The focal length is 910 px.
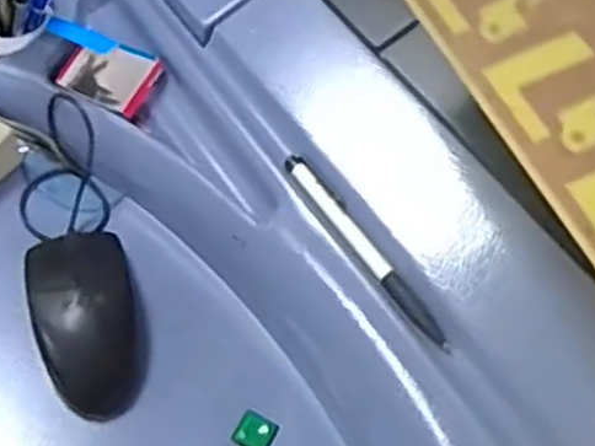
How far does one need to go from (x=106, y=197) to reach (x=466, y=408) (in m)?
0.265

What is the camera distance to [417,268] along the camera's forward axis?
46.9 centimetres

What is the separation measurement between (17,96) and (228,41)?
5.84 inches

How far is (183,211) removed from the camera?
53.6 cm

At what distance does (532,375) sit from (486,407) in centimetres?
2.7

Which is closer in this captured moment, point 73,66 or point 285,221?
point 285,221

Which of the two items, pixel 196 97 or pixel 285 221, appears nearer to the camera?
pixel 285 221

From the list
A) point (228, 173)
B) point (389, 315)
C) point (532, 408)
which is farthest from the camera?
point (228, 173)

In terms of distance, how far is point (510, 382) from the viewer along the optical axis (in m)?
0.436

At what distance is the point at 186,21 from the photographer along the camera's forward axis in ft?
1.924

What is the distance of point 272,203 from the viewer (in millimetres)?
512

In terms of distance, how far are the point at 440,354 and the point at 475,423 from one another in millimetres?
36

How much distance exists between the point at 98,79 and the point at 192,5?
93 millimetres

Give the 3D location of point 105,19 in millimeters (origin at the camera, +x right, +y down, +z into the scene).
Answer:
(-134, -142, 616)

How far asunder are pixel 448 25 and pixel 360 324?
158 mm

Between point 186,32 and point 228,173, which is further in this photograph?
point 186,32

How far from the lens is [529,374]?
1.419 feet

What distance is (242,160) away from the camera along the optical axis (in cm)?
53.0

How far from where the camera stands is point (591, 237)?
377mm

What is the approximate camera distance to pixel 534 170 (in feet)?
1.290

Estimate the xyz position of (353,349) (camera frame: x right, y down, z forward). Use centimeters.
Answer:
(2.9, 6.6, 47.9)

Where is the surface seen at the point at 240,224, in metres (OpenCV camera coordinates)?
(-0.033, 0.001, 0.516)

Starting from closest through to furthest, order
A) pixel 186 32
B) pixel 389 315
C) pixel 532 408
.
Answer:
1. pixel 532 408
2. pixel 389 315
3. pixel 186 32
